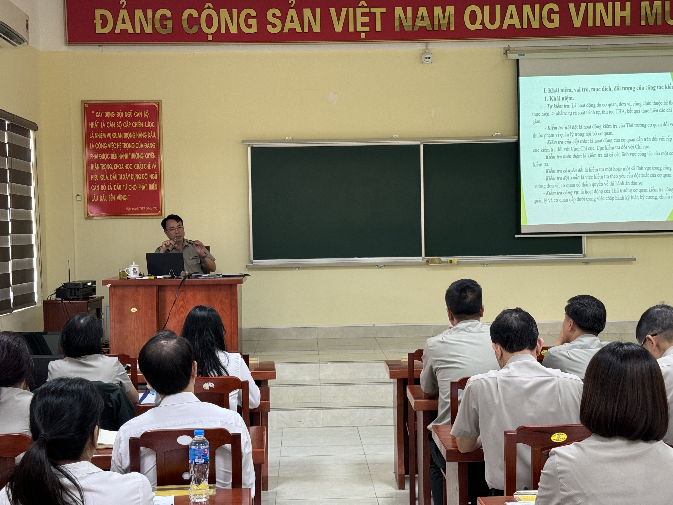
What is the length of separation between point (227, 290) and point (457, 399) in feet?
9.56

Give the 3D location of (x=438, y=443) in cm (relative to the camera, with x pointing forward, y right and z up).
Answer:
(234, 39, -74)

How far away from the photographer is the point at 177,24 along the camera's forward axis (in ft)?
20.9

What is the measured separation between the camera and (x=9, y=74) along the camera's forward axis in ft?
18.6

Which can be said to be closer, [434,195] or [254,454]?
[254,454]

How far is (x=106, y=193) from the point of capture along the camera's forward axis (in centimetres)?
645

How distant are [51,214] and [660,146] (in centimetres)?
650

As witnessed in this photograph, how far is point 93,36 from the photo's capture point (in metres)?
6.32

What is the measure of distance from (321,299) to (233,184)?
1.56m

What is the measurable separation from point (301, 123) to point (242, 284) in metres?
1.83

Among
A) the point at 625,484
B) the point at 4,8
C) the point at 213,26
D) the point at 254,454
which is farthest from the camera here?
the point at 213,26

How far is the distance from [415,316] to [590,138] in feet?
8.73

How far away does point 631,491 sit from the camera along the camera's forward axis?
134cm

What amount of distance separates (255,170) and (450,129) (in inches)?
84.5

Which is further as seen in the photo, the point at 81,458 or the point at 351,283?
the point at 351,283

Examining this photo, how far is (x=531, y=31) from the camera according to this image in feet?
21.2

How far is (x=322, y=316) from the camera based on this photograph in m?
6.61

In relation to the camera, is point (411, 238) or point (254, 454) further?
point (411, 238)

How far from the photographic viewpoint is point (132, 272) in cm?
506

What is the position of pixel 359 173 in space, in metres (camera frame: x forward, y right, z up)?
(6.55, 0.25, 0.86)

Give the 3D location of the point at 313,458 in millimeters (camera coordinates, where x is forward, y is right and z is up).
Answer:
(4023, -152, -1366)

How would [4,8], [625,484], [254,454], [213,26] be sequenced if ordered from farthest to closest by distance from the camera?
1. [213,26]
2. [4,8]
3. [254,454]
4. [625,484]

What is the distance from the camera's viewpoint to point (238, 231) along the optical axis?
655 cm
